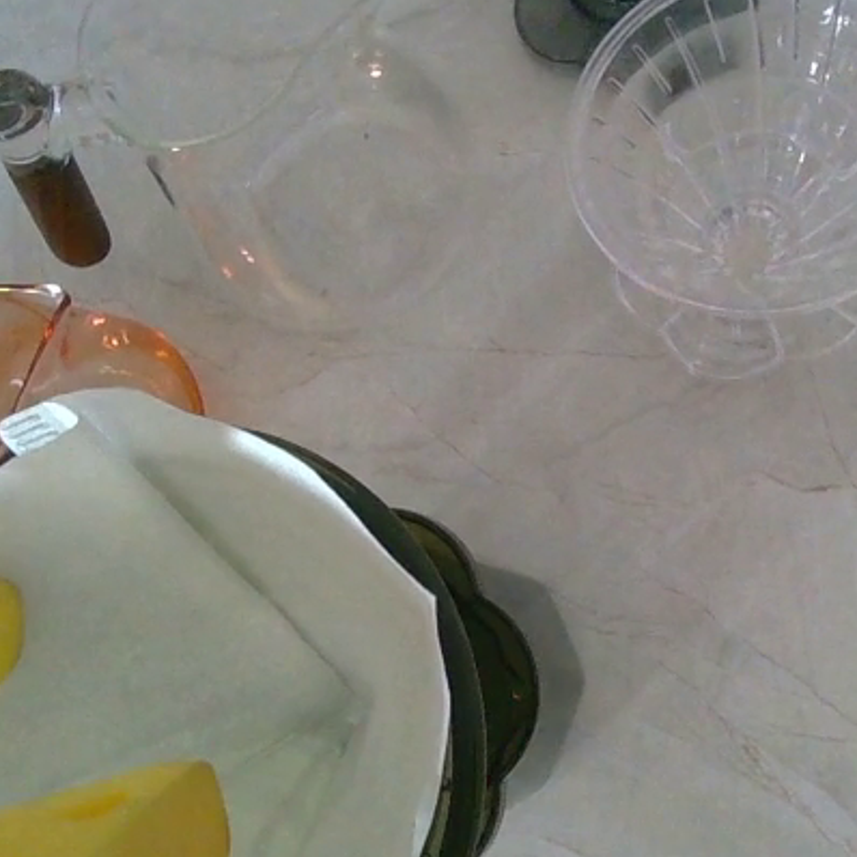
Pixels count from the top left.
[request] If the image were rotated 180 degrees, which side of the filter at (173, 614) would the brown handle at (44, 181) be on, right or left?
[reply] right
[request] Reading this photo right to left, which comes first, the filter at (173, 614) or the orange dripper at (3, 354)?
[reply] the filter
[request] If a fog effect that thickens with distance were added to this image, which of the filter at (173, 614) or the brown handle at (44, 181) would look more washed out?
[reply] the brown handle
[request] Assuming x increases rightward, does the orange dripper at (3, 354) have a smaller x-coordinate than the image's centre pixel?
[reply] yes
